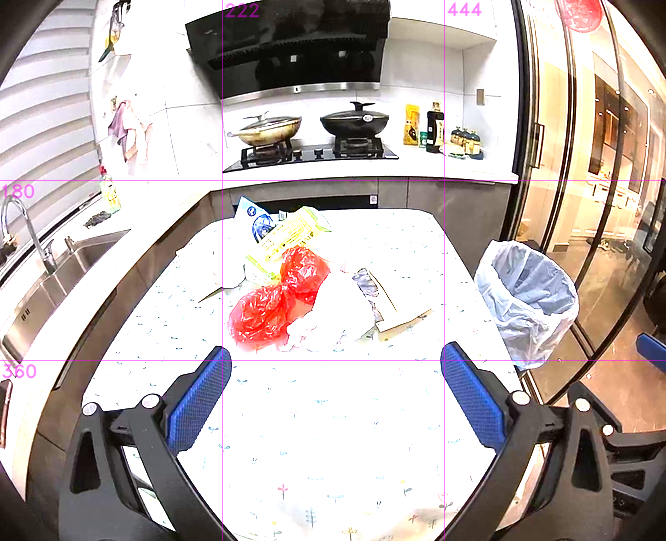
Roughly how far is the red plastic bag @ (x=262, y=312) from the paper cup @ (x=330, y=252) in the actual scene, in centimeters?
13.5 centimeters
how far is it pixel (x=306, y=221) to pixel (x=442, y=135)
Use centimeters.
100.3 centimeters
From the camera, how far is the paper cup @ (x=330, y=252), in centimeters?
38.7 centimeters
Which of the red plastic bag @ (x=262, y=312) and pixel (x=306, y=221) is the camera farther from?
Pixel (x=306, y=221)
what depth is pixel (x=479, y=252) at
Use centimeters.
111.6 centimeters
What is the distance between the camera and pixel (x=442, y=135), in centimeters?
105.6 centimeters
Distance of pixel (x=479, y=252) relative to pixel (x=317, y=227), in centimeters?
100.3 centimeters
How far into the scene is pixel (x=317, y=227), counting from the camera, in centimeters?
44.2 centimeters
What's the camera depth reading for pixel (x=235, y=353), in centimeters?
33.7 centimeters
